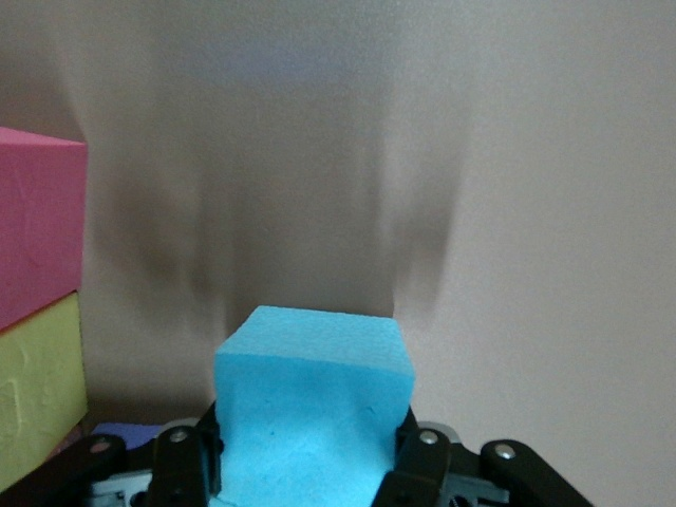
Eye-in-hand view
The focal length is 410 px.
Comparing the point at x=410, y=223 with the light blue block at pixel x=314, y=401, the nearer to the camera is the light blue block at pixel x=314, y=401.
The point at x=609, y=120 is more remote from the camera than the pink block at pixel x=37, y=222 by 0.8 inches.
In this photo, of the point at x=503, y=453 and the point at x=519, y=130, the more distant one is the point at x=519, y=130.
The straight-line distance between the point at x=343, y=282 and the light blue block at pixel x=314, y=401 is 2.5 inches.
